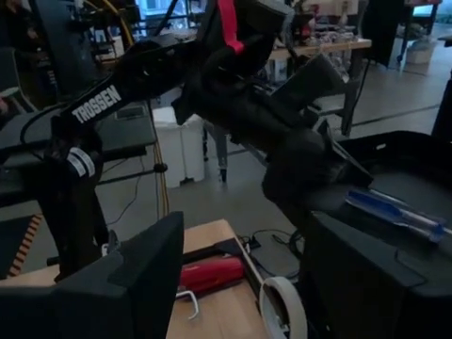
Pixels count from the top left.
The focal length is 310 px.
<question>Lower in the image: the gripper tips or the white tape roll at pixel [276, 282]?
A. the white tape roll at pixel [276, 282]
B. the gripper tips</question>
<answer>A</answer>
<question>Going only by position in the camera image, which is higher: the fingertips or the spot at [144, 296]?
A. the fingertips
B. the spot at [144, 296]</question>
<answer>A</answer>
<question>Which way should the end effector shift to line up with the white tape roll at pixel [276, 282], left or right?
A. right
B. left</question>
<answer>A</answer>
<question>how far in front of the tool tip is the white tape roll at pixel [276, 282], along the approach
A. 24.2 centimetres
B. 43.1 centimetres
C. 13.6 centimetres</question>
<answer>A</answer>
